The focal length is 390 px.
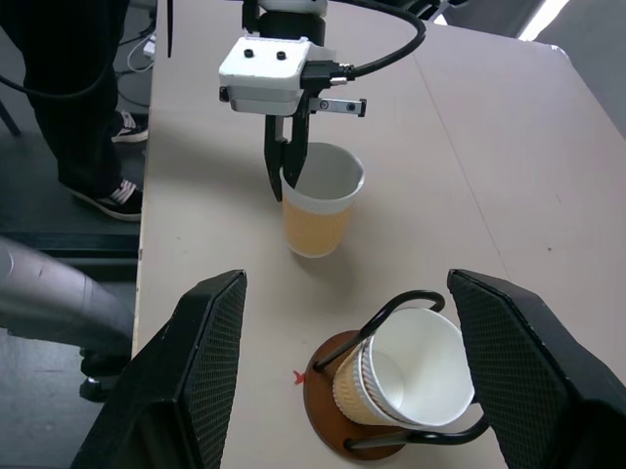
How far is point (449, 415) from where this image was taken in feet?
0.77

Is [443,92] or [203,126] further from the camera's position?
[443,92]

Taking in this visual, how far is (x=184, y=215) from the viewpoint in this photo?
1.261ft

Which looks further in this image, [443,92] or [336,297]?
[443,92]

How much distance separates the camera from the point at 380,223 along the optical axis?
44.0 centimetres

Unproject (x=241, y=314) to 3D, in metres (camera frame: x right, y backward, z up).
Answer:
(-0.017, -0.100, -0.021)

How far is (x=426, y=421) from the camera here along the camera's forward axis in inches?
9.34

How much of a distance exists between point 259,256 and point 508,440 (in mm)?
319

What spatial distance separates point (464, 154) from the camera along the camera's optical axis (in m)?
0.55

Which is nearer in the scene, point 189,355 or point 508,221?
point 189,355

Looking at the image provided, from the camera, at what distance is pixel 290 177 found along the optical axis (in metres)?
0.32

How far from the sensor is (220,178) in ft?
1.36

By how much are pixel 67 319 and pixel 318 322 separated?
0.37m

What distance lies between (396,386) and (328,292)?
0.353 ft

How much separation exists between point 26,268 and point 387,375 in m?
0.43

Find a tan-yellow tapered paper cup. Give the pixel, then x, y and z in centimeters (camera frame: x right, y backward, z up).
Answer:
(321, 210), at (1.1, -31.7, 1.9)

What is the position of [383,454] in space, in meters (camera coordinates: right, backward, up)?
(0.064, -0.320, -0.184)

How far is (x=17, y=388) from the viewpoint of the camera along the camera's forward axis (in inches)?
34.96
